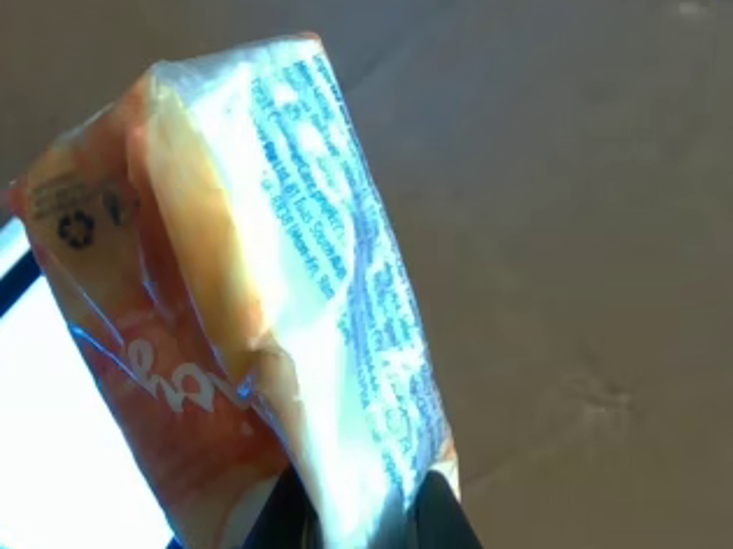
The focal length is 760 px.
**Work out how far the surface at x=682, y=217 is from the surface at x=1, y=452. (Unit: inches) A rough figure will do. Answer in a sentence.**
The surface at x=1, y=452 lies at a distance from the surface at x=682, y=217 of about 8 in.

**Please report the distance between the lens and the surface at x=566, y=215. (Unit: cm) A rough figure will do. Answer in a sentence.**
From the viewpoint of this photo, the surface at x=566, y=215 is 23 cm away.

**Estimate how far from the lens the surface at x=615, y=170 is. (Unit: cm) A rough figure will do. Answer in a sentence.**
The distance from the camera to the surface at x=615, y=170 is 22 cm.

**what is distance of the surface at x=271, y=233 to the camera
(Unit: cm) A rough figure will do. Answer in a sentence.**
Looking through the camera, the surface at x=271, y=233 is about 8 cm away.

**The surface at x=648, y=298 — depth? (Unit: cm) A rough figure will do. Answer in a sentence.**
The estimated depth of the surface at x=648, y=298 from the camera is 25 cm.

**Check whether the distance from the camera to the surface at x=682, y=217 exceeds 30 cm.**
No

